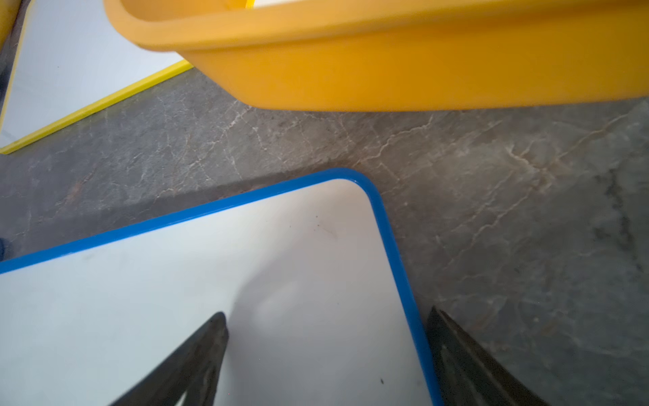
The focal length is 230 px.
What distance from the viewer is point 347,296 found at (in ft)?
0.351

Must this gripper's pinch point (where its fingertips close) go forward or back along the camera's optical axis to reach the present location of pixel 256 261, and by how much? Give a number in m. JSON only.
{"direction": "forward", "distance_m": 0.024}

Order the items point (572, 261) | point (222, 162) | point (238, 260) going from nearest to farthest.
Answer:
1. point (572, 261)
2. point (238, 260)
3. point (222, 162)

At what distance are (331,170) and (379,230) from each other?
40mm

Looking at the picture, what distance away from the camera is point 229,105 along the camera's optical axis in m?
0.159

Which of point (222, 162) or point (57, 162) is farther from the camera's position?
point (57, 162)

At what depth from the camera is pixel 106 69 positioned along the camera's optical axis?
211 millimetres

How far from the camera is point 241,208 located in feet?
0.427

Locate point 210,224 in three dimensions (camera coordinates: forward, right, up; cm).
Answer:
(13.2, -6.7, -1.4)

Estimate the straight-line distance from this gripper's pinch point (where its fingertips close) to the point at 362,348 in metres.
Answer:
0.021

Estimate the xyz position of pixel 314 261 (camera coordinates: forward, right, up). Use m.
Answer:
(0.114, -0.006, -0.030)

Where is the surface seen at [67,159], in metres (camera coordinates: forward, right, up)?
(0.209, -0.238, 0.033)

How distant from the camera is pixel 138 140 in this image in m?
0.182

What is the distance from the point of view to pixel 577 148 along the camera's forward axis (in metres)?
0.095

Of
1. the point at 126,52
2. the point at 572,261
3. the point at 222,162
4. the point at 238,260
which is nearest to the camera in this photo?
the point at 572,261

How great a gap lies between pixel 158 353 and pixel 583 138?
0.216m

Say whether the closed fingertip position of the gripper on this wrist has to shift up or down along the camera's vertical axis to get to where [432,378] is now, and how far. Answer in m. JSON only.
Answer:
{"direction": "down", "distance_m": 0.018}

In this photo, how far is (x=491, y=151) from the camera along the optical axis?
0.104 meters

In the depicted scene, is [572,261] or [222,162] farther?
[222,162]

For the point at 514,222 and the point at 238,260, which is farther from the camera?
the point at 238,260

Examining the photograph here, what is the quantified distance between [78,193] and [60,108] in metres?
0.098

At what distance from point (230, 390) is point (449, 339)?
0.338 ft

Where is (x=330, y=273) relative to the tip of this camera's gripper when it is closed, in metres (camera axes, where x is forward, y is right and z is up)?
(0.016, 0.002, 0.016)

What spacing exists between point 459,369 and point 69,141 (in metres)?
0.335

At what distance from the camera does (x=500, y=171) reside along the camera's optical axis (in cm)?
10.2

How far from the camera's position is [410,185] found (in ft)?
0.369

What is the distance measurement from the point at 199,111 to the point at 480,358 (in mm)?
202
